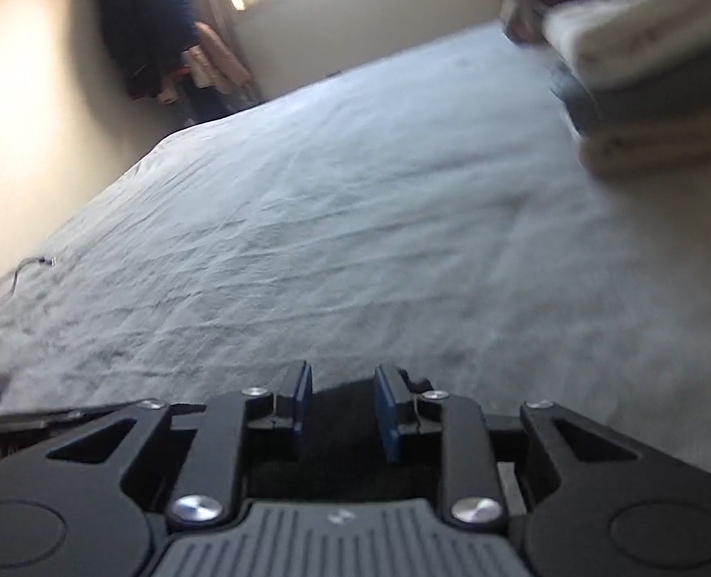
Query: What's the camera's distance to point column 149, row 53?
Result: 221.9 centimetres.
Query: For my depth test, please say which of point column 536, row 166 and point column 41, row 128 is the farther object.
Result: Point column 41, row 128.
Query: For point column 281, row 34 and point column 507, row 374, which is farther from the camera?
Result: Point column 281, row 34.
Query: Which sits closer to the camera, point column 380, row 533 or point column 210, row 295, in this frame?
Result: Point column 380, row 533.
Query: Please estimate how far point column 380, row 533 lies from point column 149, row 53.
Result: 277.6 centimetres.
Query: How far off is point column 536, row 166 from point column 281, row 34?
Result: 251.4 centimetres.
